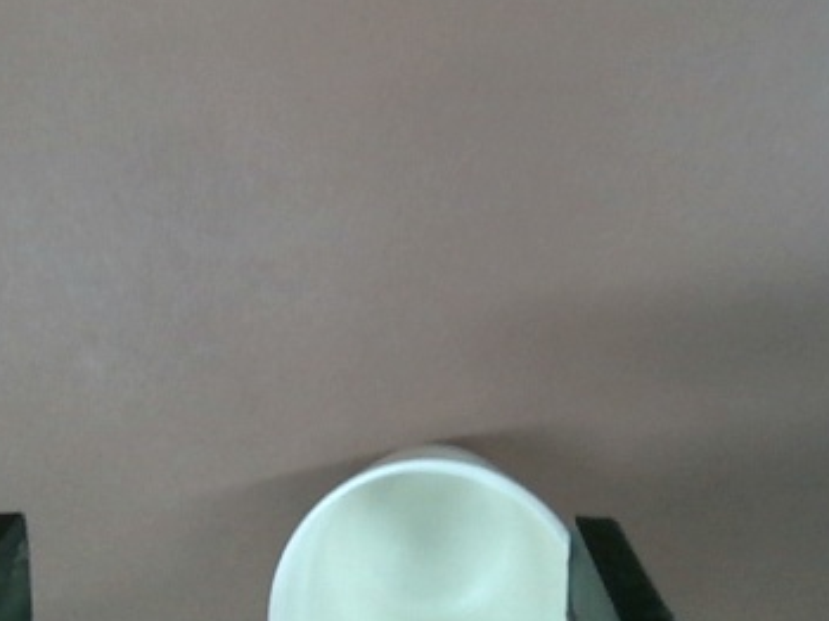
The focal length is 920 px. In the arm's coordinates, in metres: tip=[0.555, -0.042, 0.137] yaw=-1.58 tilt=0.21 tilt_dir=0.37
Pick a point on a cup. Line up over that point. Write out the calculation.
Cup: pixel (420, 598)
Where the gripper would land: (333, 501)
Gap right in the picture ≈ 0.019 m
Gap up in the picture ≈ -0.045 m
Picture right, in the arm's axes = (cos(yaw), sin(yaw)) = (cos(-1.58), sin(-1.58)) = (-0.009, -1.000)
Picture up, in the arm's axes = (-sin(yaw), cos(yaw)) = (1.000, -0.009)
Move = gap right × picture right + gap up × picture up = 0.019 × (-0.009, -1.000) + (-0.045) × (1.000, -0.009) = (-0.045, -0.019) m
Target = tip + move = (0.555, -0.042) + (-0.045, -0.019) = (0.510, -0.061) m
Length of the move = √((-0.045)² + (-0.019)²) = 0.049 m
Lined up before the move (within 0.02 m)? 0.049 ≥ 0.02, so no
